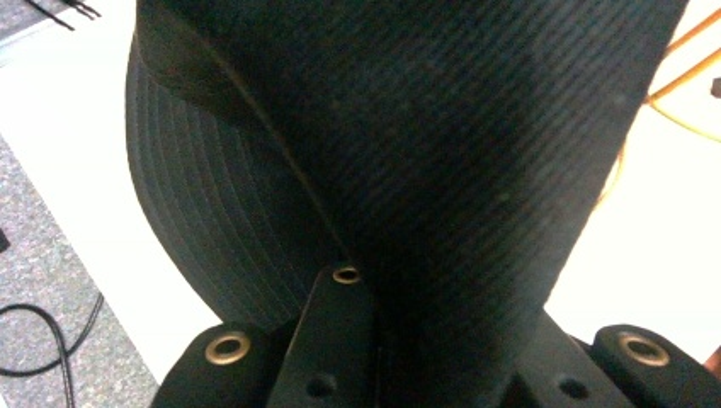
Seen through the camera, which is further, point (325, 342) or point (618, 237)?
point (618, 237)

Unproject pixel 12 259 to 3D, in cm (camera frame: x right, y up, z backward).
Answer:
(-88.7, -14.0, -93.5)

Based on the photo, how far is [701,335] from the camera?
33.8cm

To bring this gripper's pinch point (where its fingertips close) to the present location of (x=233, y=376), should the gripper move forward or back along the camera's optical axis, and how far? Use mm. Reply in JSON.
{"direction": "back", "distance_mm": 48}

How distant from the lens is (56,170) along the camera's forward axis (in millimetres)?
337

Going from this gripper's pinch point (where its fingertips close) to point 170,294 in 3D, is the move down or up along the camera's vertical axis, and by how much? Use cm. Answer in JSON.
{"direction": "down", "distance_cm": 8.3}

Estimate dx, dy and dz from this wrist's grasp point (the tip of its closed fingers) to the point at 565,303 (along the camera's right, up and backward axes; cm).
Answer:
(18.4, -9.6, -23.1)

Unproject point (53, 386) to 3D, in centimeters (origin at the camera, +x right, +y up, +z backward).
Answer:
(-73.5, -43.6, -87.7)

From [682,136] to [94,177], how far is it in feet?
1.925

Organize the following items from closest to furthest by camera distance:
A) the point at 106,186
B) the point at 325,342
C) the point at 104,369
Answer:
the point at 325,342
the point at 106,186
the point at 104,369

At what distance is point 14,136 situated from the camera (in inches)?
13.40

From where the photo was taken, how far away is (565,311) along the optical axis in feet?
1.105

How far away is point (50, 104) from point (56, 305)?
0.809 m

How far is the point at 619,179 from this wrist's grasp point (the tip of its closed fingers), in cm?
36.5

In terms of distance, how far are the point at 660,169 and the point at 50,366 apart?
1249 millimetres

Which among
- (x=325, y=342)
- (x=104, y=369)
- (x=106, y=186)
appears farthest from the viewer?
(x=104, y=369)

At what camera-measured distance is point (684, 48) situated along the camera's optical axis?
407 mm

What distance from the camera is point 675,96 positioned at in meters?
0.394

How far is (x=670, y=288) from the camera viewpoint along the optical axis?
34.6cm

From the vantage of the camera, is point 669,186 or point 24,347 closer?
point 669,186

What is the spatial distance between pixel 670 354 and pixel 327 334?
6.0 cm

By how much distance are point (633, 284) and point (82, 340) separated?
3.692 feet

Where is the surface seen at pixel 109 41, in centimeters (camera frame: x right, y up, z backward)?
(-25.7, 16.7, -37.5)

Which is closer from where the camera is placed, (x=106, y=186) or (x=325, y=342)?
(x=325, y=342)

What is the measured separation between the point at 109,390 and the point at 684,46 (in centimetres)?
124.5

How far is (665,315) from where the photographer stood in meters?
0.340

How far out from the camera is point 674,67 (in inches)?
15.82
